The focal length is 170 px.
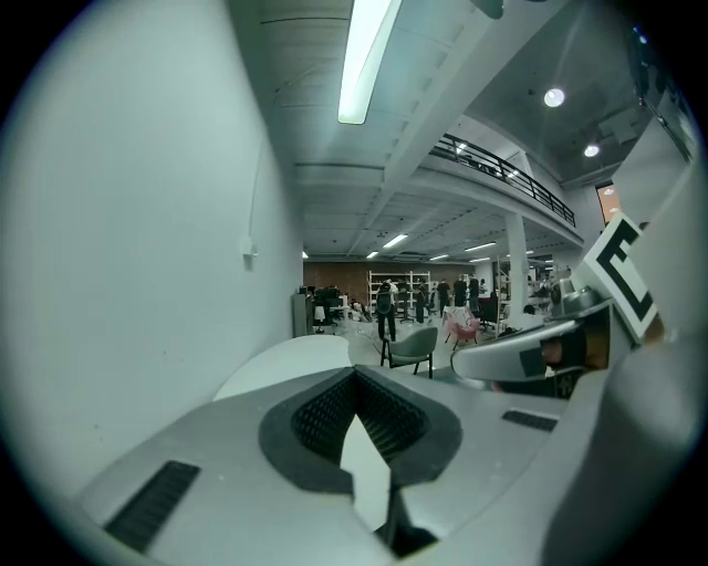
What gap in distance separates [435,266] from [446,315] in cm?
207.8

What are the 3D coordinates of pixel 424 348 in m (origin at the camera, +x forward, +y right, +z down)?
(1.345, 0.619, 0.553)

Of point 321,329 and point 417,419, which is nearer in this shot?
point 417,419

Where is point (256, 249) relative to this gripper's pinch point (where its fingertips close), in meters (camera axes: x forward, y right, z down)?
(0.696, -0.520, -0.245)

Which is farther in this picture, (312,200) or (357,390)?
(312,200)

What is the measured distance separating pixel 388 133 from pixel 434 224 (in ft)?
9.985

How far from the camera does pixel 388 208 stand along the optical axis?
3036 mm

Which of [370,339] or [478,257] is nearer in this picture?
[370,339]

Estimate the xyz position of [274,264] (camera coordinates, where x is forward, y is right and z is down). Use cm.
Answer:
(126.1, -62.2, -16.5)

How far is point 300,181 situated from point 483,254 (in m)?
5.713

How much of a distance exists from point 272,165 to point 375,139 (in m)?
1.058

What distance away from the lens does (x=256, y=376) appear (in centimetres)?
60.5

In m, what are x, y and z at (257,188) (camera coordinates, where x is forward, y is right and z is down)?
(0.828, -0.563, -0.572)

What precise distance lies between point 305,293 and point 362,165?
177.2 cm

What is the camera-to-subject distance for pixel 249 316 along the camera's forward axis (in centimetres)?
80.6

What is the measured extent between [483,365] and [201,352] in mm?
698

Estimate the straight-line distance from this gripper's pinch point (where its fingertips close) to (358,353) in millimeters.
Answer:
3252

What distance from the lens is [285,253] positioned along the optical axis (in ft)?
5.228

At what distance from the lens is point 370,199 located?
2.673 m

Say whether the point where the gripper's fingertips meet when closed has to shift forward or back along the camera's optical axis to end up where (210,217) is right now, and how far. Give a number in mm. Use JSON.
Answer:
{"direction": "forward", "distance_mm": 362}

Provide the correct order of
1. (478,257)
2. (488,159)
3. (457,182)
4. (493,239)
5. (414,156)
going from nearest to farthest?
(414,156), (457,182), (488,159), (493,239), (478,257)

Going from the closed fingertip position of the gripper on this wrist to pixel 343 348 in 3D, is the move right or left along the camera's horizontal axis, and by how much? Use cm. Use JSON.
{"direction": "left", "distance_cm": 6.6}

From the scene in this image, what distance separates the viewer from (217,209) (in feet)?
1.652

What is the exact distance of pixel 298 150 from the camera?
4.803ft

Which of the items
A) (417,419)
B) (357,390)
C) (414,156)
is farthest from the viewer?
(414,156)

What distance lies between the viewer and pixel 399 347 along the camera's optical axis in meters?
1.374

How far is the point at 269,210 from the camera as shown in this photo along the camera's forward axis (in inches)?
41.87
